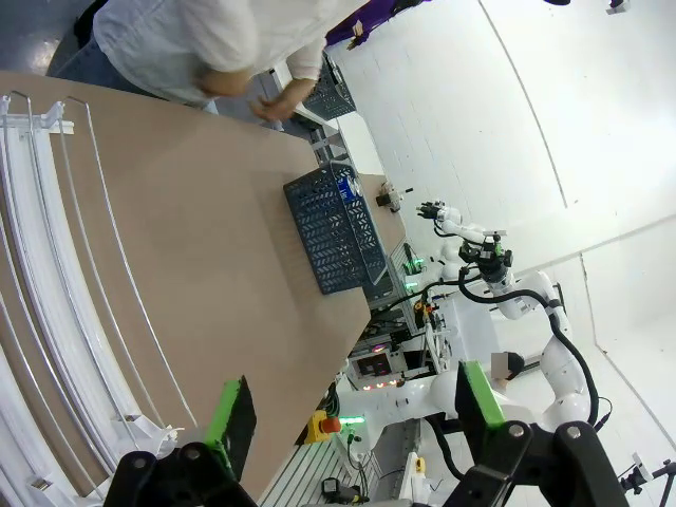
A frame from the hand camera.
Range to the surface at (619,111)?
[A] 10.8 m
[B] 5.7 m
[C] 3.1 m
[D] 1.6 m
C
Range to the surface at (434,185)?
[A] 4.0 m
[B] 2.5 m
A
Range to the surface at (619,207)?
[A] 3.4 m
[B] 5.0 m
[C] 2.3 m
A
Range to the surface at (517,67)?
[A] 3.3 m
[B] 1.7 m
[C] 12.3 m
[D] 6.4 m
A
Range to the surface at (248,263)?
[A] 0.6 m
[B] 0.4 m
A
